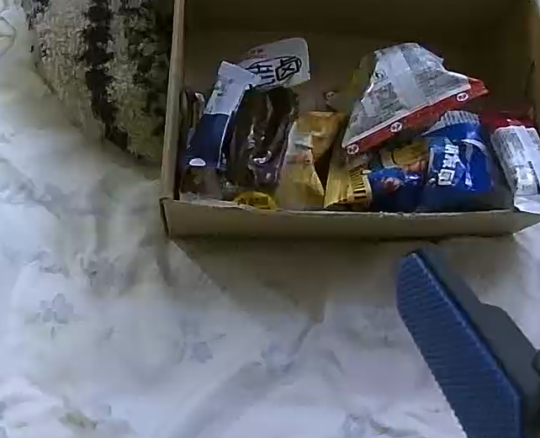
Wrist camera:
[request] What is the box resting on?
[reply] It is resting on a pale cloth with a faint floral pattern.
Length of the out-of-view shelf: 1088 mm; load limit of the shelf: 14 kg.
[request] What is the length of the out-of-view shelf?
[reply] 1088 mm
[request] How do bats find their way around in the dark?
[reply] Many bats use echolocation, making sounds and listening for the echoes.
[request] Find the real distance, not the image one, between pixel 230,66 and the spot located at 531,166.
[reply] Roughly 223 millimetres in a straight line.
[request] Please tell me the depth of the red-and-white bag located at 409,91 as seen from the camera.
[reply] I'd estimate 329 millimetres.
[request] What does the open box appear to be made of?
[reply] Brown cardboard
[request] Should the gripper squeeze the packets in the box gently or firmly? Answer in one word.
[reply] Gently
